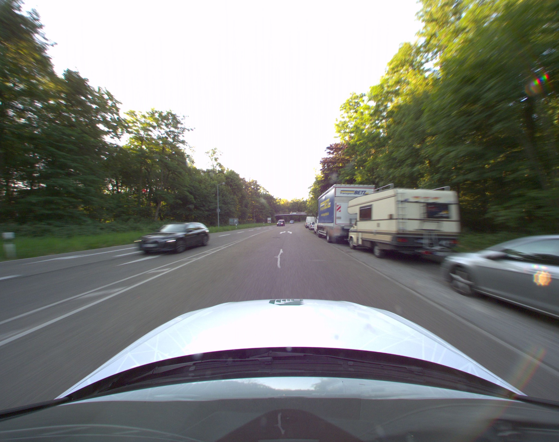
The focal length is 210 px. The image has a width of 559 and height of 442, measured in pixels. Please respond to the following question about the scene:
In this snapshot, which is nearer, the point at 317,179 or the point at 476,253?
the point at 476,253

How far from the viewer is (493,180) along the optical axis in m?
10.1

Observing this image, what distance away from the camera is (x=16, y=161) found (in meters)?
16.7

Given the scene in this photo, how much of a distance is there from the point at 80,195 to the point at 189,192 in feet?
58.5

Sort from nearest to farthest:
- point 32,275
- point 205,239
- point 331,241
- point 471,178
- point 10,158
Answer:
point 32,275, point 471,178, point 205,239, point 331,241, point 10,158

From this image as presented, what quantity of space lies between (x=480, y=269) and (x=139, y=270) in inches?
338

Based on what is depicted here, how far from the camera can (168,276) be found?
18.7 ft

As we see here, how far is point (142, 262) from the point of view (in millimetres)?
7679

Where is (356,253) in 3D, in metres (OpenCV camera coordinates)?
(3.45, 1.59, 9.90)

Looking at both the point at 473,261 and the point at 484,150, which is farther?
the point at 484,150

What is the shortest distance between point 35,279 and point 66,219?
18.6 m

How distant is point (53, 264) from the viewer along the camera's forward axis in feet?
23.9

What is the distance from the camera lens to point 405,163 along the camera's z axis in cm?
1348

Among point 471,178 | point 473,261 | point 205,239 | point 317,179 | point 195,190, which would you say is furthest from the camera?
point 317,179

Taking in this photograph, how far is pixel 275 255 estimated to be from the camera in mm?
9260

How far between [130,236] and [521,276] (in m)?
19.0

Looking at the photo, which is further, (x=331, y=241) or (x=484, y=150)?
(x=331, y=241)

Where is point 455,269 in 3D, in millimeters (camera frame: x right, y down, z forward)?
(3925, 1129, 4770)

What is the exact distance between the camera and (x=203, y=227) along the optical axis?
1319 cm

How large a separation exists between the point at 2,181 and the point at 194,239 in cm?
2386

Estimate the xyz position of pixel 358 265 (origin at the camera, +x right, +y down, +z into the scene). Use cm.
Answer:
(255, 153, 709)

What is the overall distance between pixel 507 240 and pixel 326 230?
41.1 ft

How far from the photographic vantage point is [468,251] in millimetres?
4610
